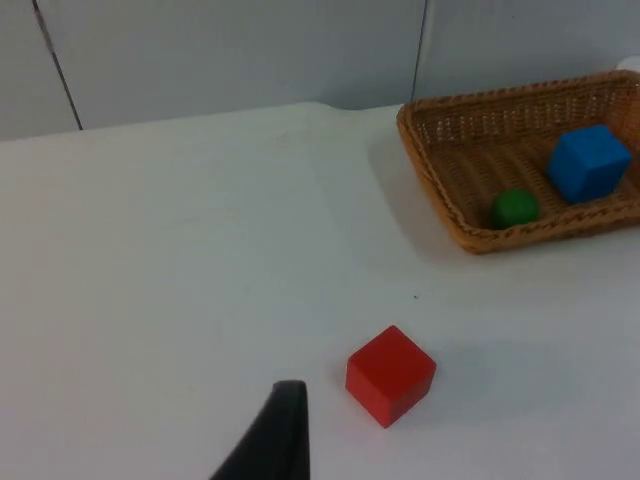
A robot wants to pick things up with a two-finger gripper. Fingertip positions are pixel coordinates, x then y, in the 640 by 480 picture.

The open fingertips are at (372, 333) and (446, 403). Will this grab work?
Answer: Yes

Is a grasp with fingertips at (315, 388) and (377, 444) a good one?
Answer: No

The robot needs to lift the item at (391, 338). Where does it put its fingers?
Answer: [[340, 355], [445, 393]]

